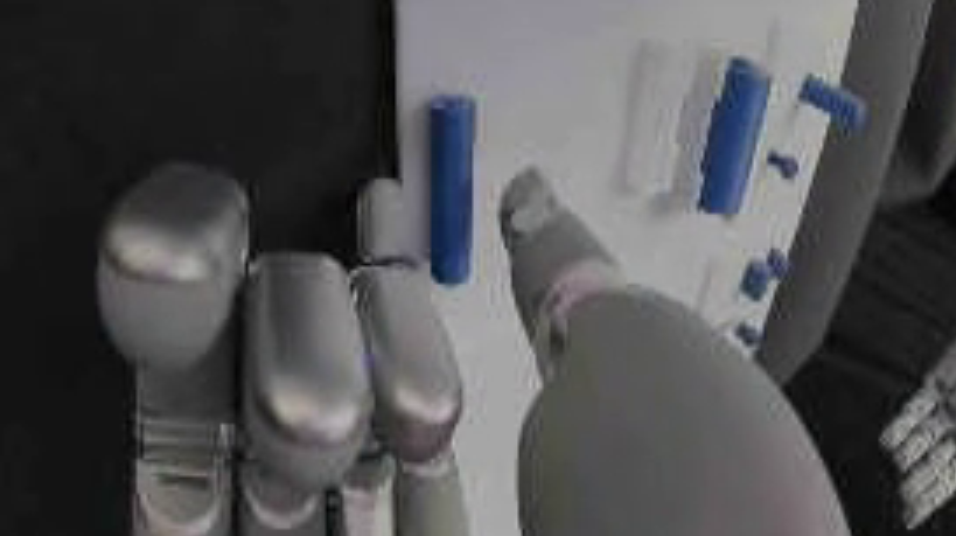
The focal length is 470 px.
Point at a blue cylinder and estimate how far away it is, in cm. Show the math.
Pixel: (733, 127)
Endpoints: (716, 211), (749, 64)
Size in the image = √((749 - 716)² + (211 - 64)²) = 151 px
Physical size ≈ 6.0 cm
Distance = focal length × physical size / size in the image = 470 × 6.0 / 151 = 18.7 cm
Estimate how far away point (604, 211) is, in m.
0.214
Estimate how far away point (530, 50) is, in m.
0.159
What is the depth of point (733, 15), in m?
0.203
